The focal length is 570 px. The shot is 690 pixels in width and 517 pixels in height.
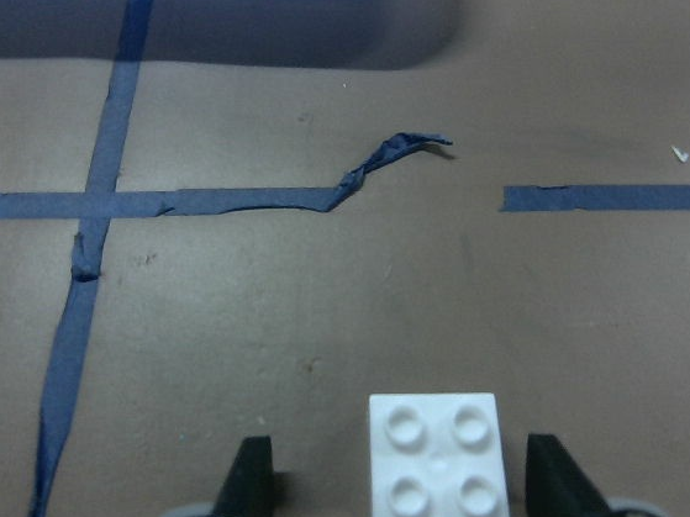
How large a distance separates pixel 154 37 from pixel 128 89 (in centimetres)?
2.7

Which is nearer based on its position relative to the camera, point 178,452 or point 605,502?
point 605,502

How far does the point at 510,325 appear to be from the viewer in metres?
0.17

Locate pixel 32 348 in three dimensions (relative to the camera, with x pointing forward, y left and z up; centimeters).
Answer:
(17.2, 9.3, -2.7)

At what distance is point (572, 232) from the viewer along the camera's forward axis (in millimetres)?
190

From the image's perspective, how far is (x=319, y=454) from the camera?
15.9cm

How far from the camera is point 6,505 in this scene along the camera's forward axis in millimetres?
153

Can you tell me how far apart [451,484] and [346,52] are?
0.532 feet

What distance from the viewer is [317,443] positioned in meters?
0.16

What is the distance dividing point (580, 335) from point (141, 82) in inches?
7.03

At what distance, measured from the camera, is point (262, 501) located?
13.6cm

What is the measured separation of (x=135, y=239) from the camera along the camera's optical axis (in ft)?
0.62

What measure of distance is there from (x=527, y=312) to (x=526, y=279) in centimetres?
1.1

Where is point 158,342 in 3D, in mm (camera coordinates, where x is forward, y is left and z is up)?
(173, 56, -25)

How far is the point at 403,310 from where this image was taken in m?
0.18

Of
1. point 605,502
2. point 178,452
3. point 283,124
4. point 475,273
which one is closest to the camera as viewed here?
point 605,502

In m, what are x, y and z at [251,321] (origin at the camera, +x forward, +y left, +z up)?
(0.176, 0.029, -0.019)

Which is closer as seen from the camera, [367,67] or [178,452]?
[178,452]

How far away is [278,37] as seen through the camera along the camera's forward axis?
227mm

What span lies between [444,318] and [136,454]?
0.316 ft

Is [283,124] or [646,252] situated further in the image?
[283,124]

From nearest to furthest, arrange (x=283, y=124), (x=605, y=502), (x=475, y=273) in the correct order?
(x=605, y=502) < (x=475, y=273) < (x=283, y=124)

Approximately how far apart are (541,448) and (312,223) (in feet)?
0.32
